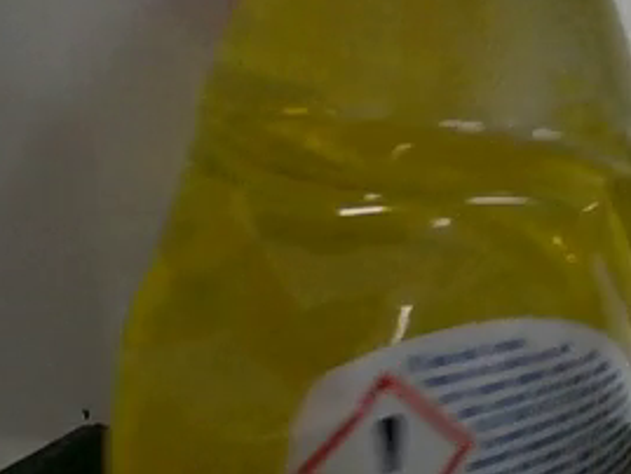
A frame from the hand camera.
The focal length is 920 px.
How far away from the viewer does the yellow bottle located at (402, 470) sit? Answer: ~10.0 cm
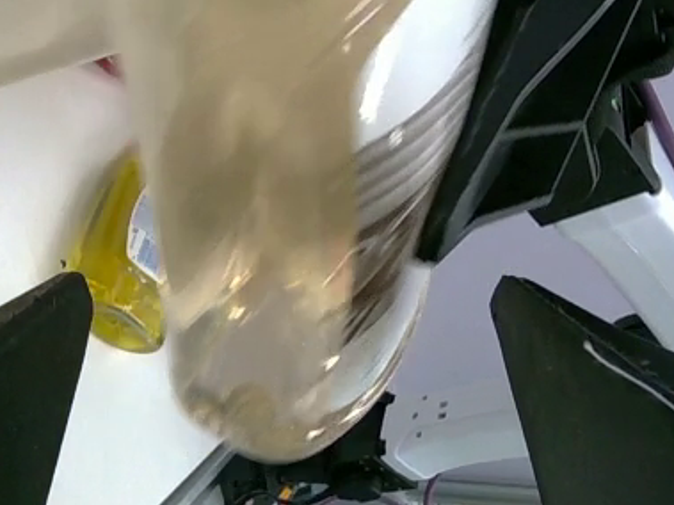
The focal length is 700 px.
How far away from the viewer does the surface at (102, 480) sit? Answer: ~50.3 cm
